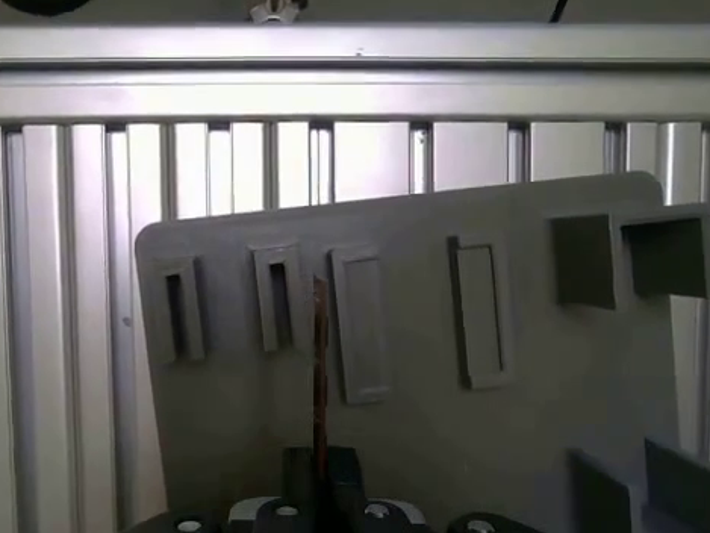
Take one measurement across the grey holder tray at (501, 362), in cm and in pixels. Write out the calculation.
Actual span ≈ 20.5 cm
Edge pixels: (156, 412), (672, 372)
Apparent span = √((672 - 156)² + (412 - 372)²) = 518 px
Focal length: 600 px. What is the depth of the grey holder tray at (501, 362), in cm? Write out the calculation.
Depth = focal length × actual span / apparent span = 600 × 20.5 / 518 = 23.7 cm
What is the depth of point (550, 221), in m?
0.23
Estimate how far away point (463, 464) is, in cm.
23.4
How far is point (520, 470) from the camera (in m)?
0.23
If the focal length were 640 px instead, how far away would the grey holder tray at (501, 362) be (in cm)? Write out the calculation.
Depth = focal length × actual span / apparent span = 640 × 20.5 / 518 = 25.3 cm
